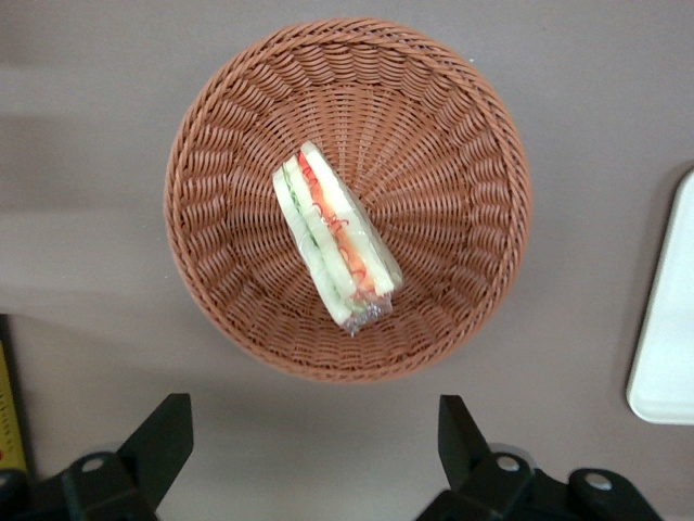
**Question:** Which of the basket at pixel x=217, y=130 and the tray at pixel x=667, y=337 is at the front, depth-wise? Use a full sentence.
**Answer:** Of the basket at pixel x=217, y=130 and the tray at pixel x=667, y=337, the camera is closer to the basket.

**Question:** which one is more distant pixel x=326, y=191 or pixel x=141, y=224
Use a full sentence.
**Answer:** Comparing pixel x=326, y=191 with pixel x=141, y=224, the object at greater depth is pixel x=141, y=224.

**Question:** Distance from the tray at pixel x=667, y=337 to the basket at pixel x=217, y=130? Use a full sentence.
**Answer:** The estimated distance from the tray at pixel x=667, y=337 to the basket at pixel x=217, y=130 is 46.3 centimetres.

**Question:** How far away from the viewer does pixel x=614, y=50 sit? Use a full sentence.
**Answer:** The range from the camera to pixel x=614, y=50 is 34.3 centimetres.

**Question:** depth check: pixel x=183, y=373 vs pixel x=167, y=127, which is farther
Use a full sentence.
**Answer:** Of pixel x=183, y=373 and pixel x=167, y=127, the more distant from the viewpoint is pixel x=183, y=373.

